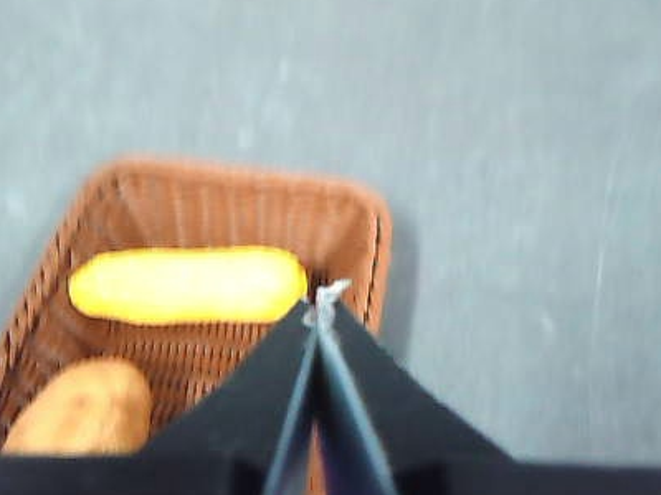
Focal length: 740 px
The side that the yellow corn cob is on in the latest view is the left.
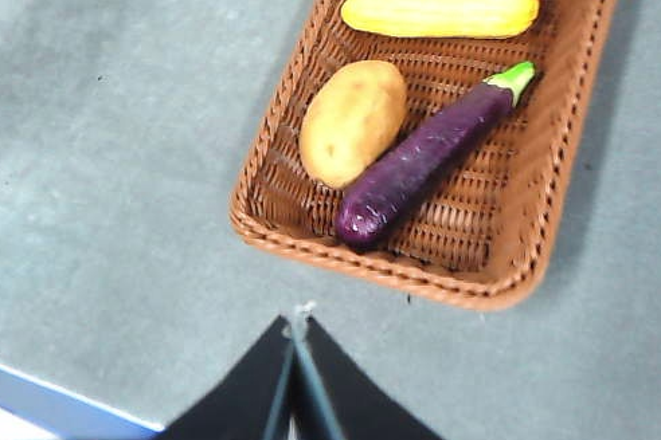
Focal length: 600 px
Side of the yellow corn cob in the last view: right.
